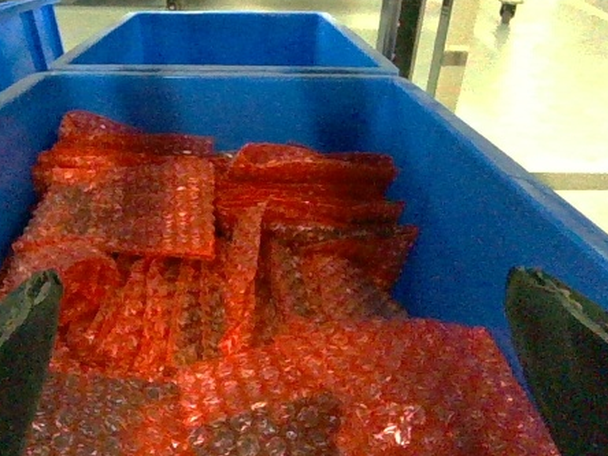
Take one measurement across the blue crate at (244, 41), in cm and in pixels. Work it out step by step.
True size ≈ 35.4 cm
Endpoints: (91, 39), (368, 44)
Size in the image = √((368 − 91)² + (44 − 39)²) = 277 px
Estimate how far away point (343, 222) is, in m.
0.431
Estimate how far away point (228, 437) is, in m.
0.229
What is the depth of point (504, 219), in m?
0.292
